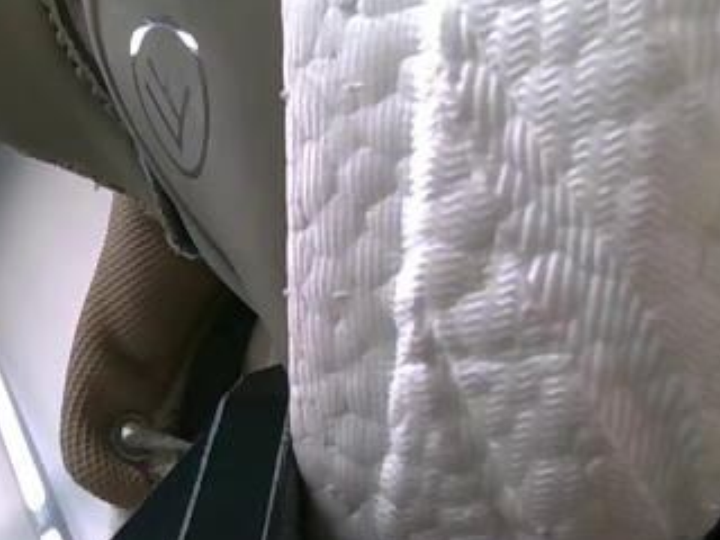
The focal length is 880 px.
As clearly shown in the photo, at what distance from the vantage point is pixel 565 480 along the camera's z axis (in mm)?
62

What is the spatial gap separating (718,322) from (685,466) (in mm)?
11

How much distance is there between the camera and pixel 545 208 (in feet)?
0.197

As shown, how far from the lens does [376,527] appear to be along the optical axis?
0.221 feet

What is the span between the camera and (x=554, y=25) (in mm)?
63

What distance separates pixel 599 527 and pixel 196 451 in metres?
0.033

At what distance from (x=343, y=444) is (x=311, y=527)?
10 millimetres

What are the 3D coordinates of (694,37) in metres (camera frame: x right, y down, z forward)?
(0.024, -0.017, 0.065)

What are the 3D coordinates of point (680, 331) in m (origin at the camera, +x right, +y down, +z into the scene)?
(0.021, 0.004, 0.058)

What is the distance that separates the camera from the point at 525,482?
0.206 feet

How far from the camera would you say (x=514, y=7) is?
0.063 meters

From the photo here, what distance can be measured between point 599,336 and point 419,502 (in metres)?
0.018

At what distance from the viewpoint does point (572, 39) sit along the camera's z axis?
0.063 m

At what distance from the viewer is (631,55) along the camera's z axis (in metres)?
0.063

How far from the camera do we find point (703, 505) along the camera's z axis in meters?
0.063

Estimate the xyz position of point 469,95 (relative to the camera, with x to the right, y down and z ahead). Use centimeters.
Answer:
(0.8, -1.2, 6.3)
